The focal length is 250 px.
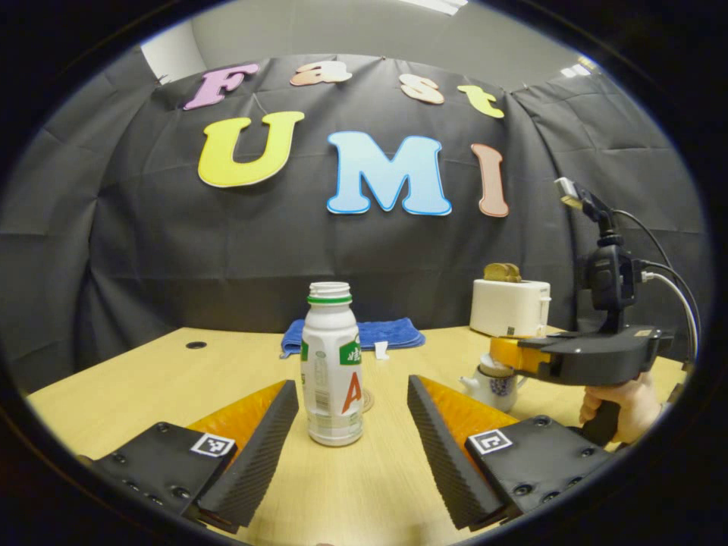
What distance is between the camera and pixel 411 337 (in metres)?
0.572

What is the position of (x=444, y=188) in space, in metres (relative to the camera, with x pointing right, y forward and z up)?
(0.258, 0.696, 0.302)

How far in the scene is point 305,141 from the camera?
0.649 metres

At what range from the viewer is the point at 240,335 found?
61.3 centimetres

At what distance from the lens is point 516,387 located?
24.4cm

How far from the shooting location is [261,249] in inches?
24.93

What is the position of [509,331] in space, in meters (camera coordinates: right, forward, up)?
(0.375, 0.522, -0.166)

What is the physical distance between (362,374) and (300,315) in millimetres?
305

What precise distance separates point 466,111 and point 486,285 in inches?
31.48

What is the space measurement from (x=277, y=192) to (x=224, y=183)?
0.605 feet

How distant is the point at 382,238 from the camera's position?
0.671 m

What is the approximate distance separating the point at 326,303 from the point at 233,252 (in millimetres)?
551

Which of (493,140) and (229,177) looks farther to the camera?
(493,140)

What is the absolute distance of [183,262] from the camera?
60.2 cm

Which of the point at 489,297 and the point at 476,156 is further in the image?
the point at 476,156

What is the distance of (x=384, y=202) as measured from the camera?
0.670 m

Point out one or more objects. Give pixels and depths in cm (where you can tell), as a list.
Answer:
- uncapped water bottle (333, 365)
- teapot (494, 383): 24.0 cm
- worktop (179, 380): 30.6 cm
